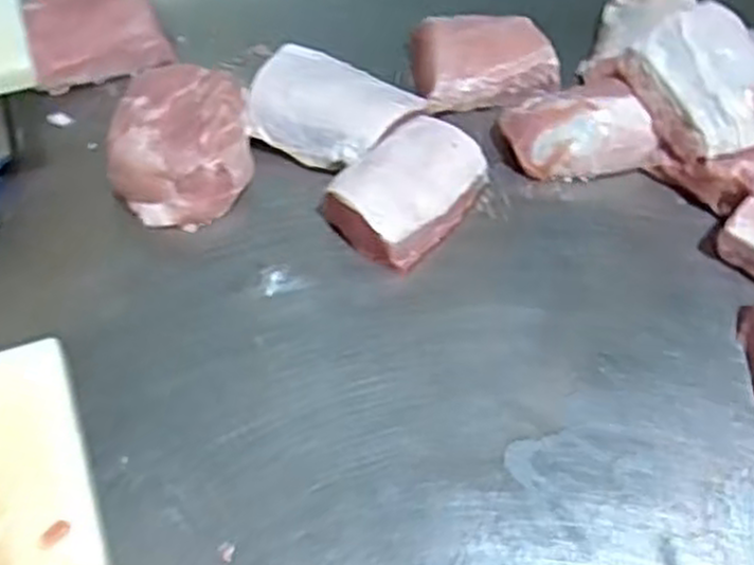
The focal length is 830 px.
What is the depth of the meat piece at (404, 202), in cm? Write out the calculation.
Edges: (350, 245), (466, 134)
Real span ≈ 16.3 cm
Span in the image = √((466 − 350)² + (245 − 134)²) = 161 px
Distance from the camera = focal length × real span / span in the image = 830 × 16.3 / 161 = 84.0 cm
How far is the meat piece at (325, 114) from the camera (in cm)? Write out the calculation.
Edges: (247, 117), (425, 101)
Real span ≈ 19.3 cm
Span in the image = √((425 − 247)² + (117 − 101)²) = 179 px
Distance from the camera = focal length × real span / span in the image = 830 × 19.3 / 179 = 89.5 cm
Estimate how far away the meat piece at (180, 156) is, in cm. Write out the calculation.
Edges: (180, 62), (181, 228)
Real span ≈ 17.1 cm
Span in the image = √((181 − 180)² + (228 − 62)²) = 166 px
Distance from the camera = focal length × real span / span in the image = 830 × 17.1 / 166 = 85.5 cm
